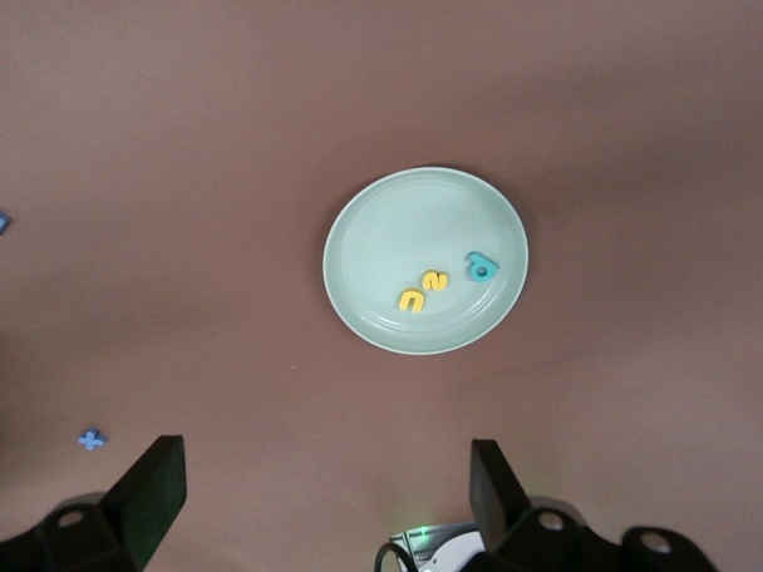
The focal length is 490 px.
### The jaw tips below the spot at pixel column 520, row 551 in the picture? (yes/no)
no

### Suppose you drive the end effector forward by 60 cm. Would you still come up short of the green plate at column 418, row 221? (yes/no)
no

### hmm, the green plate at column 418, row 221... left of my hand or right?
right

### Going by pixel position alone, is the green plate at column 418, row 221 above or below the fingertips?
above

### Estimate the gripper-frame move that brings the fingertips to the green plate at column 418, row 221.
right by 6.6 cm, up by 7.3 cm, forward by 31.6 cm

